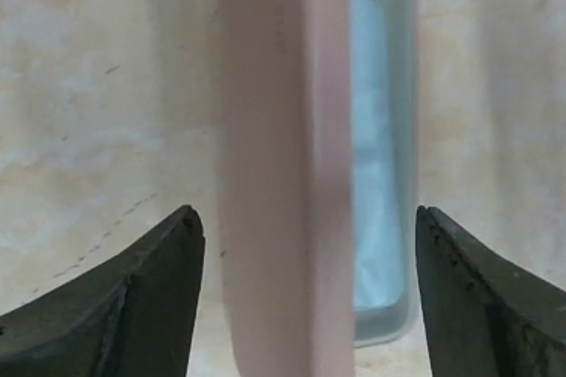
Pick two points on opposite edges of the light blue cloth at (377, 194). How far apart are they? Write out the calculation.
Real span ≈ 13.5 cm
Edges: (374, 0), (380, 307)
Span in the image = sqrt((380 - 374)^2 + (307 - 0)^2) = 307 px
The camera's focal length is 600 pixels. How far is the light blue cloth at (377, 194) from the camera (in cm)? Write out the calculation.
Depth = focal length * real span / span in the image = 600 * 13.5 / 307 = 26.4 cm
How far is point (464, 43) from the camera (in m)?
0.265
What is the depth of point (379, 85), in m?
0.253
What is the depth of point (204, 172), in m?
0.239
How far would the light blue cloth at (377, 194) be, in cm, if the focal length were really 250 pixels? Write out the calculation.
Depth = focal length * real span / span in the image = 250 * 13.5 / 307 = 11.0 cm
